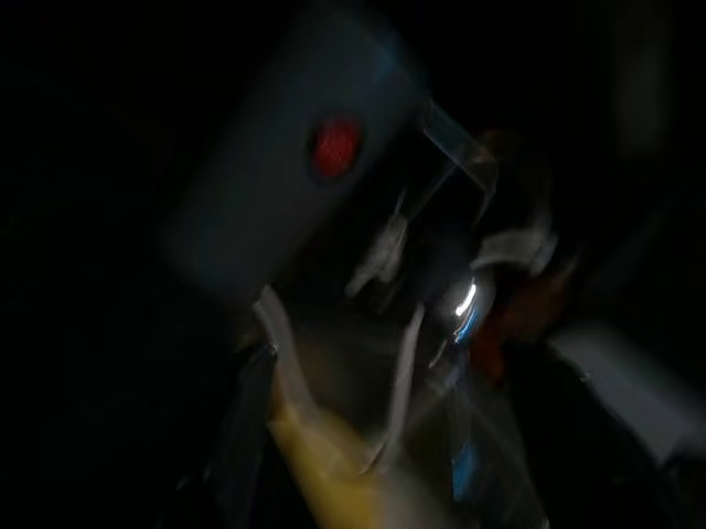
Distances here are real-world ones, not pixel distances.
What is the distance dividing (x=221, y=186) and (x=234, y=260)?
0.06 meters

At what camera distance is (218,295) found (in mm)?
373

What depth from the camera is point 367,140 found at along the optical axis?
340 millimetres

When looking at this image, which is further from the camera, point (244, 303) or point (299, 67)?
point (244, 303)

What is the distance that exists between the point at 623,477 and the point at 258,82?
32.0cm

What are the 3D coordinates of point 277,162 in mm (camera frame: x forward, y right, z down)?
(328, -60, -78)

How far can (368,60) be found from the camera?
1.022ft

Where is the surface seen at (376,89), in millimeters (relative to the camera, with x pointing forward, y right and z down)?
(324, 13, -131)

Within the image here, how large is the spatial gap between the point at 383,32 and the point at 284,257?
0.19 m

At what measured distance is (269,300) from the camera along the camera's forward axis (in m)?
0.45

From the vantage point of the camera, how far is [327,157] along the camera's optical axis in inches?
12.92

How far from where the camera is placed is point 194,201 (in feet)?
1.11

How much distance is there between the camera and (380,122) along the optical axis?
34.1 centimetres

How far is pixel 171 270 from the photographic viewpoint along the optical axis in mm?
351

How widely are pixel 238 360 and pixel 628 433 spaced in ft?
0.23

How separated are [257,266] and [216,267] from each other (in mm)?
34

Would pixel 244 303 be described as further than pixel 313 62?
Yes

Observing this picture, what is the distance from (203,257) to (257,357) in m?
0.28

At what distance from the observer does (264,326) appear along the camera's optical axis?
1.469 ft

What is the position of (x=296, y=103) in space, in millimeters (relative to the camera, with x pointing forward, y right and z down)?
(313, -44, -117)
